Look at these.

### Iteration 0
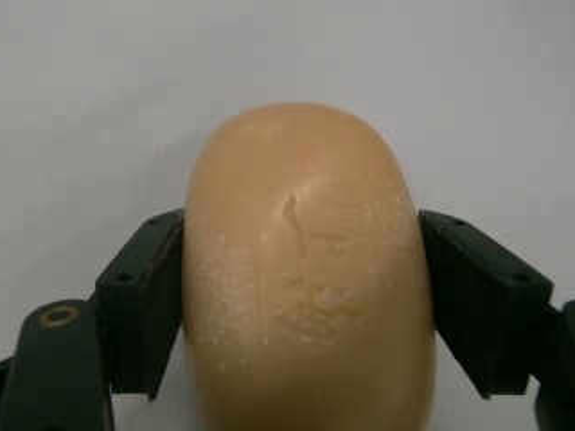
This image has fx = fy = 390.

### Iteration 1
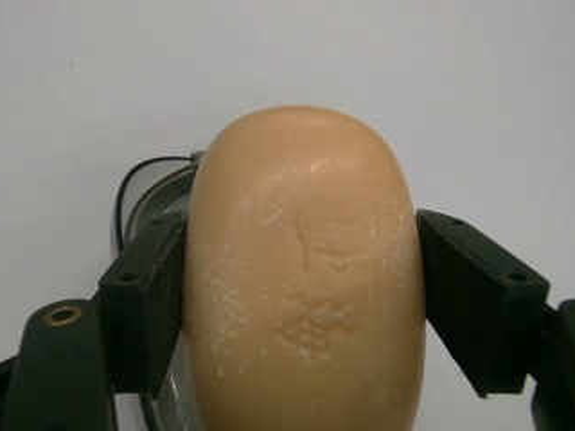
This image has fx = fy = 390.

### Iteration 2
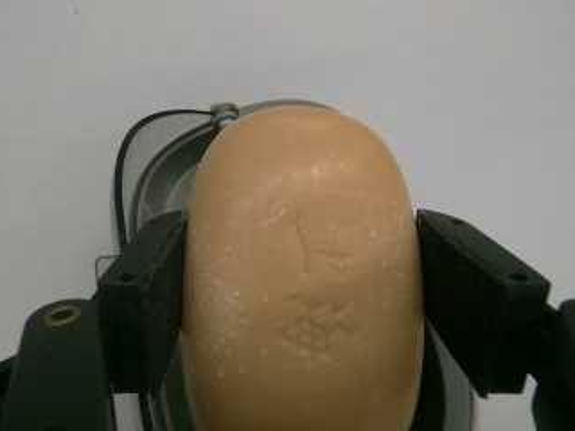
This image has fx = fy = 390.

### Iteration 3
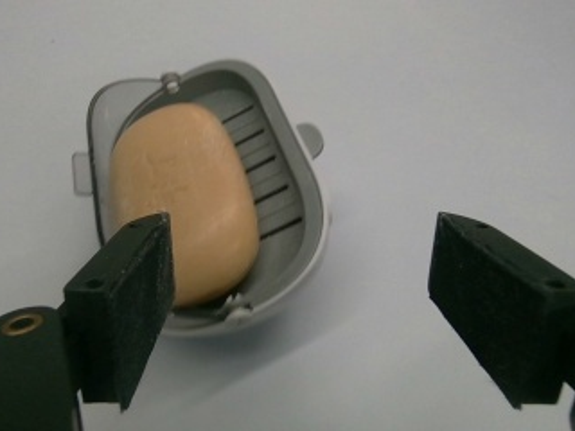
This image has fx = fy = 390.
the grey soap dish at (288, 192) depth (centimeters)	17.0
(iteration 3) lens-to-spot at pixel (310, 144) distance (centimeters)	18.2
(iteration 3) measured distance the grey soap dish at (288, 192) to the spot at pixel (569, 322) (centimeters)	11.4
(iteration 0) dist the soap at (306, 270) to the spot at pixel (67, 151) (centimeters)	10.3
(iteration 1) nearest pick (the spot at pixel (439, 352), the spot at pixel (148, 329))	spot at pixel (148, 329)
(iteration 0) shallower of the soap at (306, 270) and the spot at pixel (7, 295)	soap at (306, 270)
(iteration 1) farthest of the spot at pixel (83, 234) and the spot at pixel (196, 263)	spot at pixel (83, 234)
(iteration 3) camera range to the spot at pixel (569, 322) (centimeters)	6.9
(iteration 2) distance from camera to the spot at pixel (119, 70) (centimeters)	19.5
